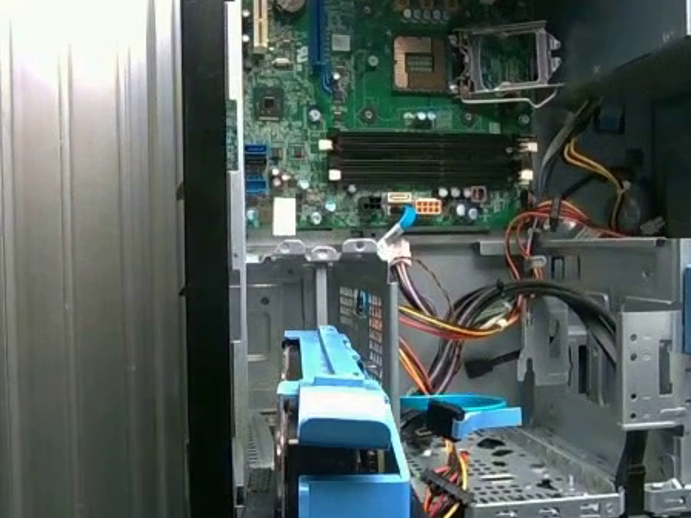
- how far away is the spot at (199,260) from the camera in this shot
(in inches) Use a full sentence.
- The camera is separated from the spot at (199,260) by 10.2 in.
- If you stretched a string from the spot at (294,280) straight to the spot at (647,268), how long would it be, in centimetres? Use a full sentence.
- The straight-line distance between the spot at (294,280) and the spot at (647,268) is 22.4 cm.
